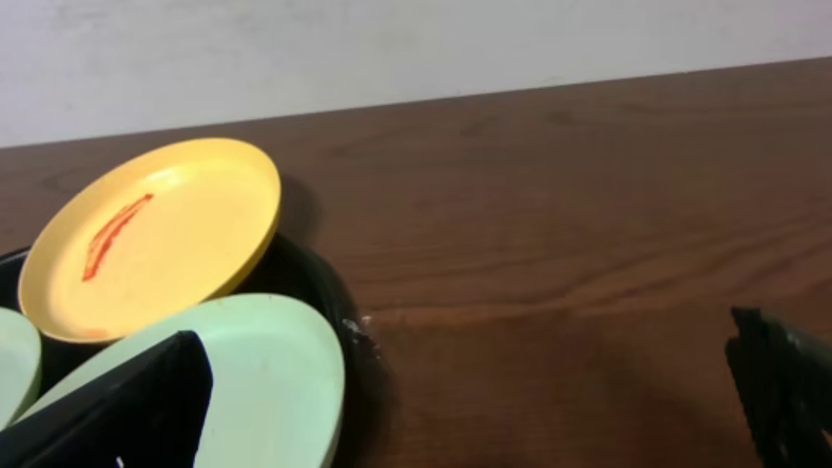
Robot, how far are your fingertips from the yellow plate at 153,244? Round it.
Approximately 15 inches.

